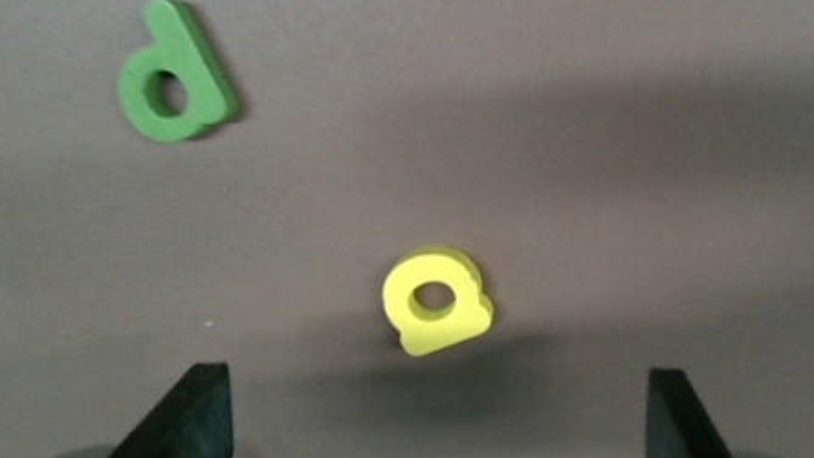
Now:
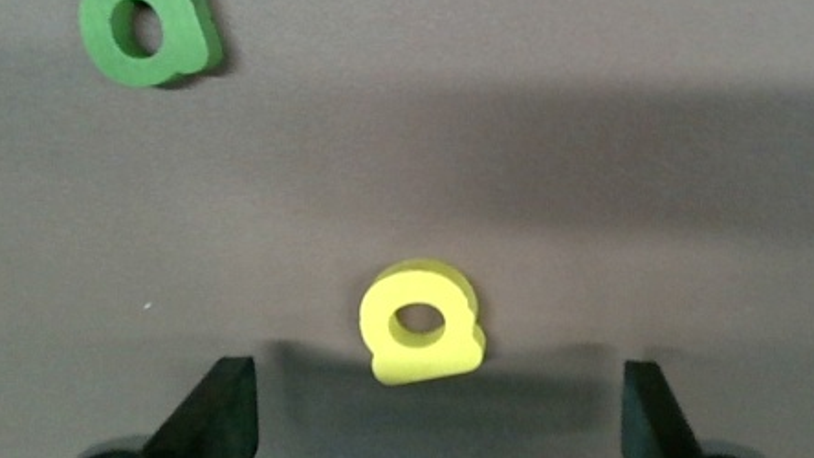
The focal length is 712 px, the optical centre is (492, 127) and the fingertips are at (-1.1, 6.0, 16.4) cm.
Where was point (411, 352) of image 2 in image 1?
[430, 325]
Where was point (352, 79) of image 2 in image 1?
[346, 106]
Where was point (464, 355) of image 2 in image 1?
[475, 322]
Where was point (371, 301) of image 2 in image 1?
[391, 284]
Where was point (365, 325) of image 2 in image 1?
[388, 305]
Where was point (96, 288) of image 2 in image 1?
[162, 315]
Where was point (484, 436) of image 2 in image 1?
[503, 390]
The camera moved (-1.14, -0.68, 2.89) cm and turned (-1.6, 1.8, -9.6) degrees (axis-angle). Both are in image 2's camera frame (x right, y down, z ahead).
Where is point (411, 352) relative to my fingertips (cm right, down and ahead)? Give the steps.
In image 1: (430, 325)
Lens distortion: small
Corrected for the turn = (430, 325) rotated by (1.6, -1.8, 9.6) degrees = (378, 290)
Shift in y = 290 - 352 = -62 px
Pixels from centre = 290 - 127 = 163 px
Depth = (focal length * move down - pixels from centre * move ahead) / shift = (712 * (-0.68) - 163 * 2.89) / (-62) = (-484.16 - 471.07) / (-62) = -955.23 / (-62) = 15.4 cm
Right of the camera = (x - centre x) * depth / focal length = (411 - 492) * 15.4 / 712 = -1.8 cm
Down from the camera = (y - centre y) * depth / focal length = (352 - 127) * 15.4 / 712 = 4.9 cm
Offset = (right, down, depth) - fingertips = (-1.8, 4.9, 15.4) - (-1.1, 6.0, 16.4) = (-0.7, -1.1, -1.0) cm
Between the fingers? maybe
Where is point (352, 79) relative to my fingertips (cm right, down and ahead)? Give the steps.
In image 1: (346, 106)
Lens distortion: small
Corrected for the turn = (346, 106) rotated by (1.6, -1.8, 9.6) degrees = (330, 60)
Shift in x = 330 - 352 = -22 px
Pixels from centre = 330 - 492 = -162 px
Depth = (focal length * move right - pixels from centre * move ahead) / shift = (712 * (-1.14) - (-162) * 2.89) / (-22) = (-811.68 - (-468.18)) / (-22) = -343.5 / (-22) = 15.6 cm
Right of the camera = (x - centre x) * depth / focal length = (352 - 492) * 15.6 / 712 = -3.1 cm
Down from the camera = (y - centre y) * depth / focal length = (79 - 127) * 15.6 / 712 = -1.1 cm
Offset = (right, down, depth) - fingertips = (-3.1, -1.1, 15.6) - (-1.1, 6.0, 16.4) = (-2.0, -7.1, -0.8) cm
Between the fingers? no
